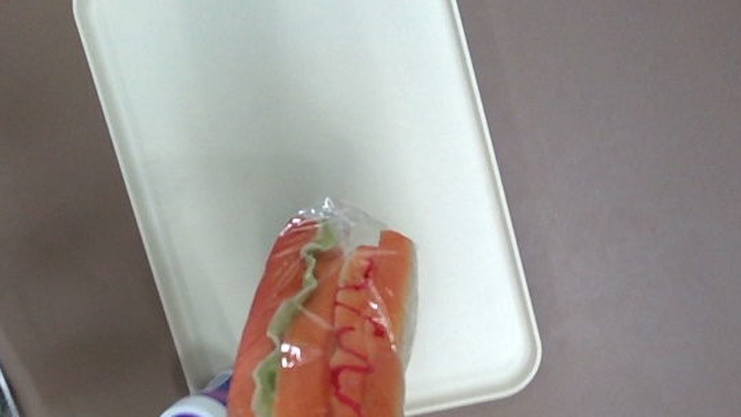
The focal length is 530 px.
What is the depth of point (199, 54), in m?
0.39
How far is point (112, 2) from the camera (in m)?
0.39
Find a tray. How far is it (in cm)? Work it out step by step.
Location: (273, 77)
Endpoints: (137, 216), (487, 127)
Apparent size = sqrt((487 - 137)**2 + (216 - 127)**2) = 361 px
Real size ~ 26.7 cm
Depth = focal length * real size / apparent size = 530 * 26.7 / 361 = 39.2 cm
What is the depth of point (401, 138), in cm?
37.1
